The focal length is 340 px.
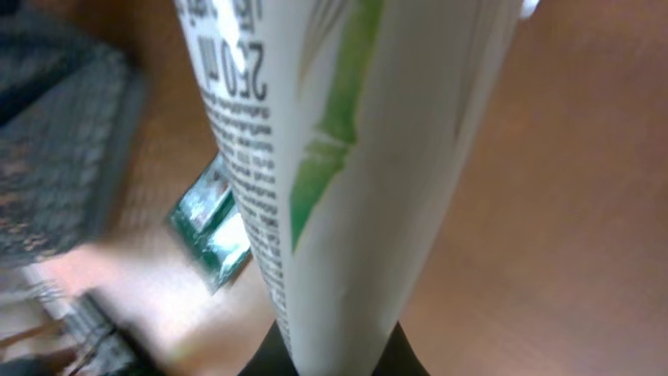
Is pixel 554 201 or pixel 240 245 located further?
pixel 240 245

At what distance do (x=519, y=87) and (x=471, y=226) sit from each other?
0.14 meters

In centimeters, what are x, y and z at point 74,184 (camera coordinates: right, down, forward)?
(-39.9, -0.4, 52.2)

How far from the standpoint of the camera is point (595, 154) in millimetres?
278

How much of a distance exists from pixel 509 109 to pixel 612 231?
13.0 cm

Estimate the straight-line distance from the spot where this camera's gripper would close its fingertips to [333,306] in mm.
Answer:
37

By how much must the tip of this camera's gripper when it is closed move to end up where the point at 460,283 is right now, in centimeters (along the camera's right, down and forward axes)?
(12.3, 5.6, 22.4)

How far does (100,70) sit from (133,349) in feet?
1.41

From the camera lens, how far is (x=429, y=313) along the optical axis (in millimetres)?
329

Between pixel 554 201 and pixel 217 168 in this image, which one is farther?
pixel 217 168

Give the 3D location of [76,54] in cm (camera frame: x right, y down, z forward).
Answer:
(-35.7, -18.6, 47.1)

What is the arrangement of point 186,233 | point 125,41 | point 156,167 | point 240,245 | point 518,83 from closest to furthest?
point 518,83
point 240,245
point 186,233
point 156,167
point 125,41

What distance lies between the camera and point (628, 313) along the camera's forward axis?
260 mm

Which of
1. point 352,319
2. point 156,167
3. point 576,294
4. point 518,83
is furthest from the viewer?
point 156,167

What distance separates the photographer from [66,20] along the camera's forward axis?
71.0 centimetres

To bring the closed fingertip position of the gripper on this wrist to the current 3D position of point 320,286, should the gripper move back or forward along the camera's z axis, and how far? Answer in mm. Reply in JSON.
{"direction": "back", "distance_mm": 35}

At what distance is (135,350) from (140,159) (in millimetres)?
304

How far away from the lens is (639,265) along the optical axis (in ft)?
0.85

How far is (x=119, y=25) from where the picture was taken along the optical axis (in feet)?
2.03

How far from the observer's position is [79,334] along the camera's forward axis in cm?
56.9

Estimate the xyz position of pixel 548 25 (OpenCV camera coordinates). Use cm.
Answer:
(19.5, -14.5, 30.1)

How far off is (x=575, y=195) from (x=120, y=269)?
64.3cm

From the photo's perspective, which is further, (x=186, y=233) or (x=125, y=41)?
(x=125, y=41)

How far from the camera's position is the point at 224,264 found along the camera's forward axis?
45.0cm

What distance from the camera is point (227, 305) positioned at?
1.480 feet

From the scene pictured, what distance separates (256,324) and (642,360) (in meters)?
0.37

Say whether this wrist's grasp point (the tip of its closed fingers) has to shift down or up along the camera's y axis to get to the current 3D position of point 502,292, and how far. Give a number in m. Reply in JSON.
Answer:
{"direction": "down", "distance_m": 0.060}
